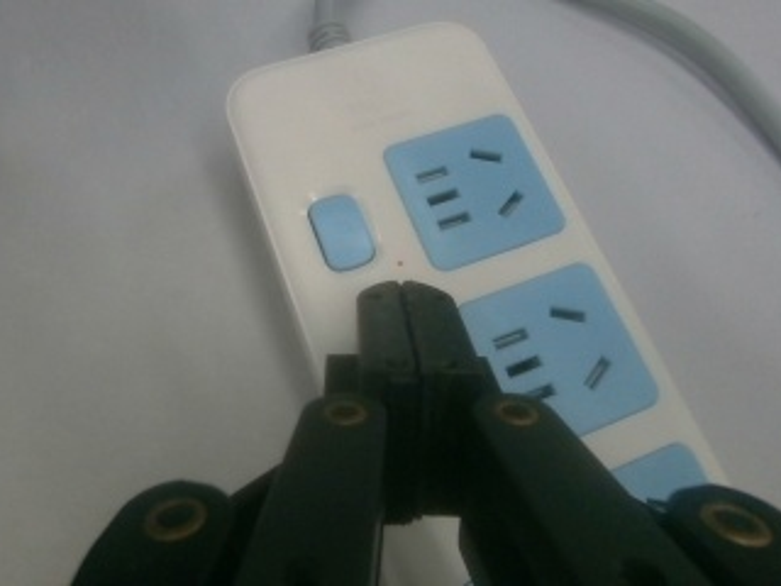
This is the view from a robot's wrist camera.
How much jaw opening does the blue switch button seen at (345, 242) require (centimeters)?
=> 1 cm.
